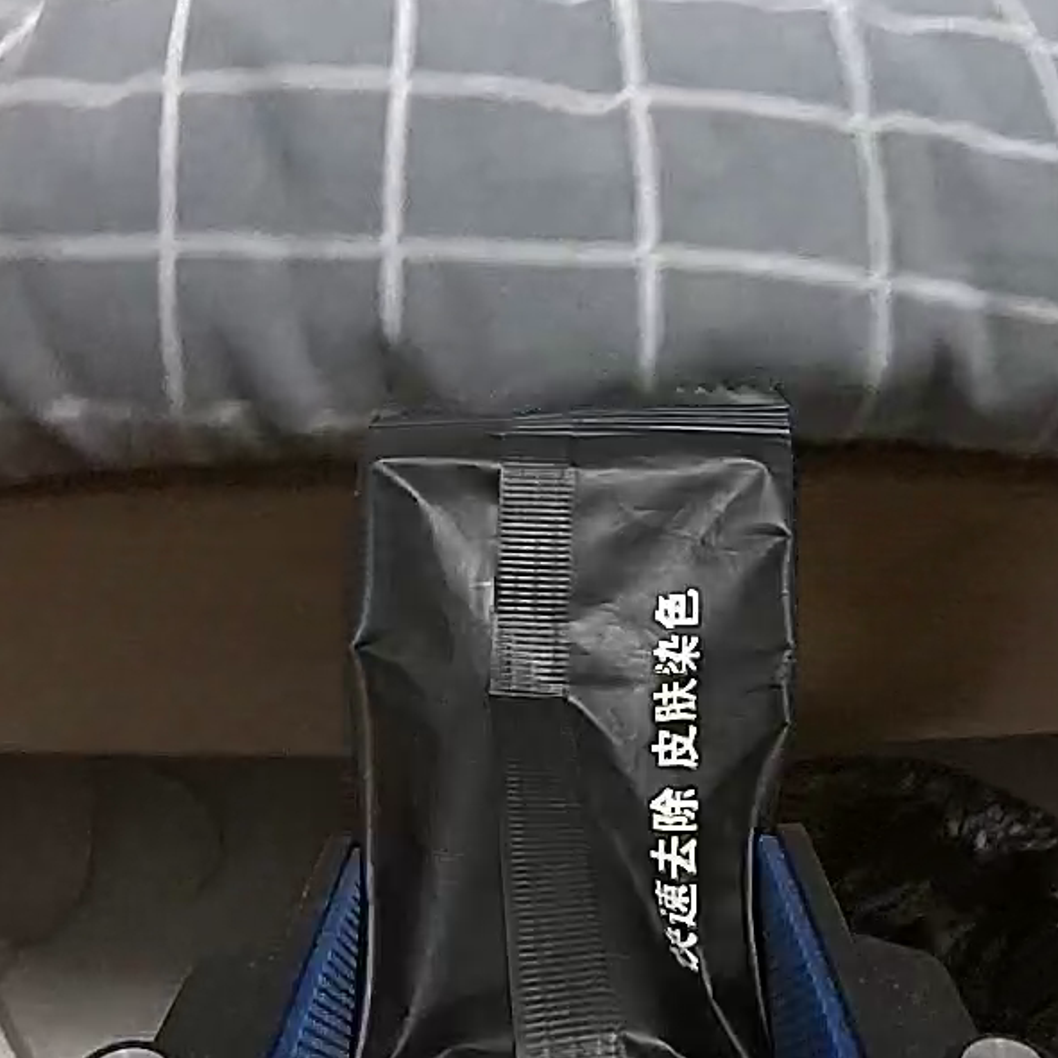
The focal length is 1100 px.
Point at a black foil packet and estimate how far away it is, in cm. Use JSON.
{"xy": [573, 631], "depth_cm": 13.2}
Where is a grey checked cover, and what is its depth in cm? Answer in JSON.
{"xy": [246, 33], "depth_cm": 20.5}
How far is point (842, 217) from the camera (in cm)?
20.9
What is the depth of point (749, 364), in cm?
21.1
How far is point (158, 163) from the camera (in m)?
0.201
